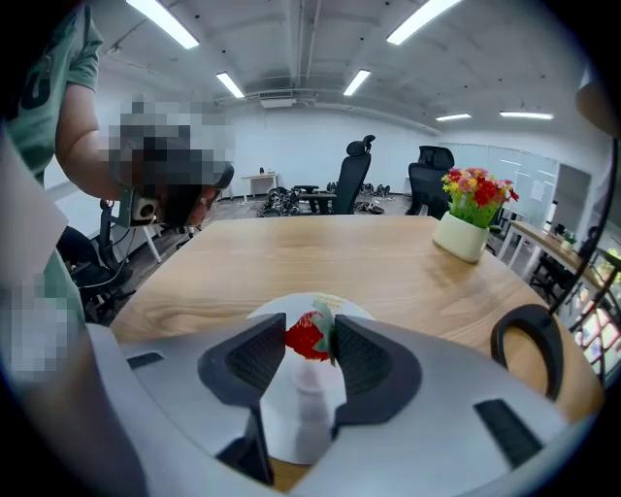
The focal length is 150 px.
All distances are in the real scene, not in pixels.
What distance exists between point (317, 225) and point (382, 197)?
5.137 m

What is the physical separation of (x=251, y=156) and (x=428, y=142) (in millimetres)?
6687

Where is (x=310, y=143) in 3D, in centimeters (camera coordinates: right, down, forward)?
(-7.2, -340.0, 421.4)

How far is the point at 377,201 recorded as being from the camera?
4145 mm

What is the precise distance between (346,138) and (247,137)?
10.731 feet

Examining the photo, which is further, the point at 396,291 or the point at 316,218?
the point at 316,218

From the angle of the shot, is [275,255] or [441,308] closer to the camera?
[441,308]

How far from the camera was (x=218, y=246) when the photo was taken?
299mm

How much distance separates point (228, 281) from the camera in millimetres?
205

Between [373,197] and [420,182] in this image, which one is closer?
[420,182]

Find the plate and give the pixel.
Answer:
(308, 416)

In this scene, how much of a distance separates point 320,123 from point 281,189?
2.547 metres

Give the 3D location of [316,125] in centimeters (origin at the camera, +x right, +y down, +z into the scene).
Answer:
(14.8, -393.1, 395.6)

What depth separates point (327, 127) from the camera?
4.003m

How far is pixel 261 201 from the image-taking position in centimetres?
444.0

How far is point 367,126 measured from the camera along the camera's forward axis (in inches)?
157.03

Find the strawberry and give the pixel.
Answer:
[306,335]

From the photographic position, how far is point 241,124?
3712mm

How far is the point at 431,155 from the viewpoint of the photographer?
0.900 m
